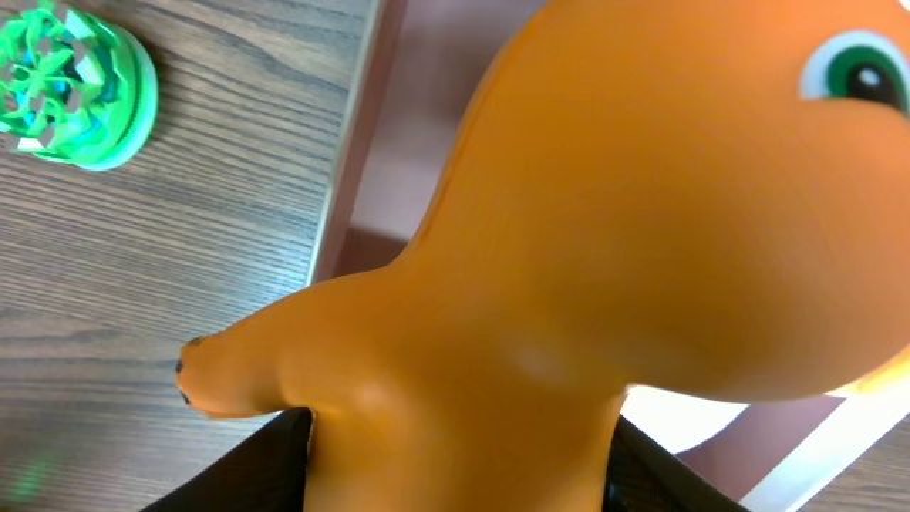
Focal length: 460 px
**how far forward along the gripper's pointing direction is the green toy relative to the finger tips
Give it in metres.**
0.081 m.

**What left-right and up-down translation of the end effector aligns it with the green toy, leaving depth alone in metres?**
0.116 m left and 0.063 m up.

